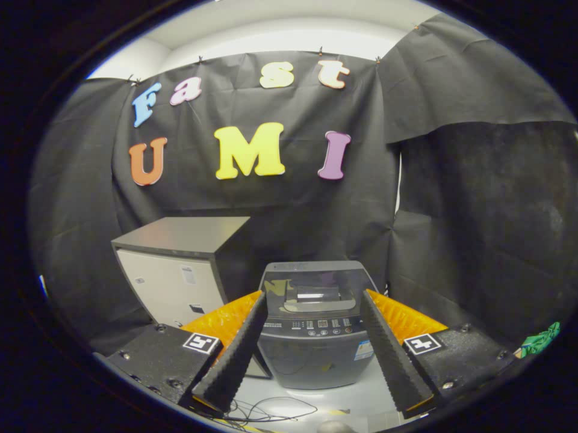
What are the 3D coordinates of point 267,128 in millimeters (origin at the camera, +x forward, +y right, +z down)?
(894, -128, -513)

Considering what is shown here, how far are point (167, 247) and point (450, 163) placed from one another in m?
0.95

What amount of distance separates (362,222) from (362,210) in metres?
0.08

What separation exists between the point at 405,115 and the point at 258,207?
35.38 inches

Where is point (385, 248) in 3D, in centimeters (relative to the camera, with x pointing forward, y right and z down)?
(96.8, 52.6, 20.7)

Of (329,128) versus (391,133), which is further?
(329,128)

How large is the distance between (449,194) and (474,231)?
0.653 ft

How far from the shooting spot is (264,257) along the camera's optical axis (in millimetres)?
1101

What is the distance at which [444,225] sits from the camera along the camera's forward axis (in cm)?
59.9

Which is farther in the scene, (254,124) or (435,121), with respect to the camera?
(254,124)

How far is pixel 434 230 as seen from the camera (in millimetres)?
660

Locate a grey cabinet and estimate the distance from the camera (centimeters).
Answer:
(183, 273), 41.1 centimeters

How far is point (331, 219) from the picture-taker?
3.446 feet

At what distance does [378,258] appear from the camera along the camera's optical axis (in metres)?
0.99

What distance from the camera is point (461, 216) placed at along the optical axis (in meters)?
0.49

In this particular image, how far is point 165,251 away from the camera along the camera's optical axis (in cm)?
38.9

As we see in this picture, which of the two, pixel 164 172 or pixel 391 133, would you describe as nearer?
pixel 391 133

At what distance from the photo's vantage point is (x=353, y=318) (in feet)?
1.46
